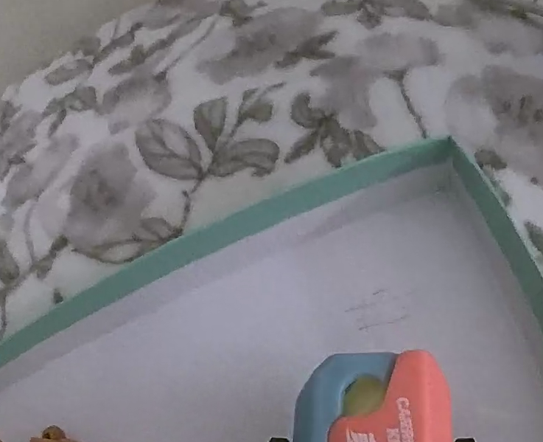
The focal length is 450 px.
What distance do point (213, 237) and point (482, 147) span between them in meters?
0.114

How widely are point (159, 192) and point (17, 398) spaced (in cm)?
12.3

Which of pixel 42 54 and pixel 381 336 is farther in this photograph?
pixel 42 54

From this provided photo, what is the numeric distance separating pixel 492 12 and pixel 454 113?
9.1cm

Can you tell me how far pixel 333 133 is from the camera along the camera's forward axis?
7.92 inches

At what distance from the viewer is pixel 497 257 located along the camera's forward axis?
5.47 inches

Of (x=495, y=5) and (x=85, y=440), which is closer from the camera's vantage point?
(x=85, y=440)

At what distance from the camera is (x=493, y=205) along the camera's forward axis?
13.2 cm

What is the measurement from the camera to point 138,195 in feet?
0.728

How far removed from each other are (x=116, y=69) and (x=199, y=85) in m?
0.091

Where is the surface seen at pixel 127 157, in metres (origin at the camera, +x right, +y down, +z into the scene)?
(-0.078, -0.037, 0.237)

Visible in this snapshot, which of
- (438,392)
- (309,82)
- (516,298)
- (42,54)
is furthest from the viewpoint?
(42,54)

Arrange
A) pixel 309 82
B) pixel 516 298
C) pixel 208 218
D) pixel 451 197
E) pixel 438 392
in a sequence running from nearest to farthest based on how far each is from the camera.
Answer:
pixel 438 392, pixel 516 298, pixel 451 197, pixel 208 218, pixel 309 82

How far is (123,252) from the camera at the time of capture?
20.7 cm

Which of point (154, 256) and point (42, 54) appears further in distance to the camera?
point (42, 54)

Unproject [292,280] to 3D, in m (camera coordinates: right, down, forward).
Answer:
(0.008, 0.022, 0.168)

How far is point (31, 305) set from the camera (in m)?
0.211

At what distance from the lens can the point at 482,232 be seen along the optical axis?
0.480 feet

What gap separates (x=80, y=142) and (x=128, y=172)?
0.064 metres

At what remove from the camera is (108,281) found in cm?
16.8

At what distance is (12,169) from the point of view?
29.1 centimetres

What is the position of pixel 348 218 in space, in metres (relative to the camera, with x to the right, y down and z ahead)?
(0.029, -0.001, 0.171)

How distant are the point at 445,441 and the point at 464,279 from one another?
0.070 metres
